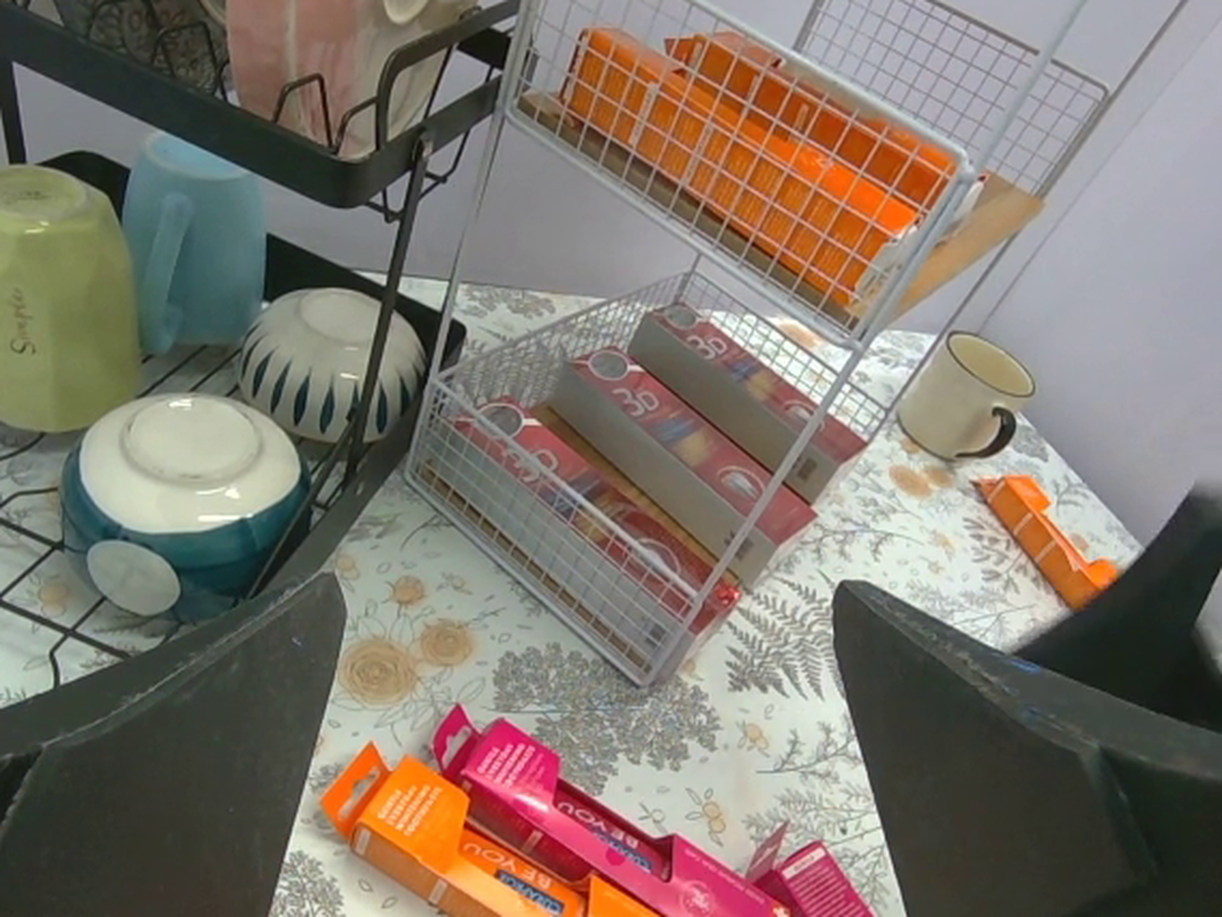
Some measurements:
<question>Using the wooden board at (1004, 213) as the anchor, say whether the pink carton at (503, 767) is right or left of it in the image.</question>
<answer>Left.</answer>
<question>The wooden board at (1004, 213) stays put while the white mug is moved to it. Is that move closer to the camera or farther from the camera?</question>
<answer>Closer.</answer>
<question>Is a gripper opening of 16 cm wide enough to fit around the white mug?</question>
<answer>Yes.</answer>
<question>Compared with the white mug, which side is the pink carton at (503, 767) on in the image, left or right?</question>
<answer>Left.</answer>
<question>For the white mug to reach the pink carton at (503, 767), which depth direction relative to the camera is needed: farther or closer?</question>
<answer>Closer.</answer>
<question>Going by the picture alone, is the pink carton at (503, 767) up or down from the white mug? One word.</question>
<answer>Down.</answer>
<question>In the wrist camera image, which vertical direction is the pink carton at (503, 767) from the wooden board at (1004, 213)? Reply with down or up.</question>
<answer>Down.</answer>
